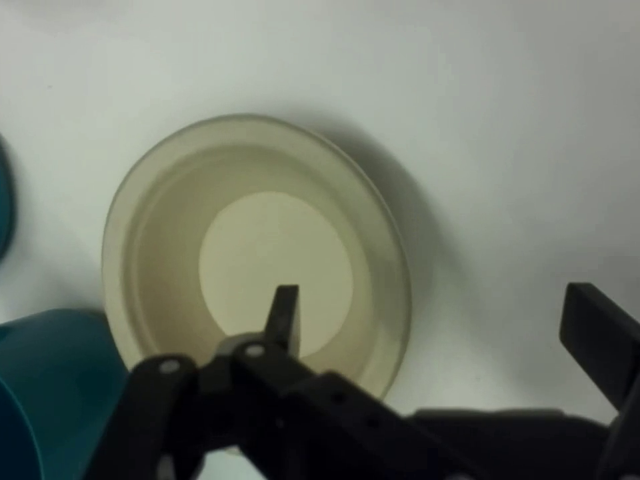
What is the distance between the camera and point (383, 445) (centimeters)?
It's about 7.9 cm away.
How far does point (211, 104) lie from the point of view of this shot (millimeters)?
The depth is 256 mm.
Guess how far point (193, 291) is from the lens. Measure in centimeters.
Maybe 26.9 cm.
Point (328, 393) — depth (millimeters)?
It's roughly 93 mm from the lens.
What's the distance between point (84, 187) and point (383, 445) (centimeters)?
Roughly 27.1 cm in a straight line.
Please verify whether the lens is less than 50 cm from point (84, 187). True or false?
True
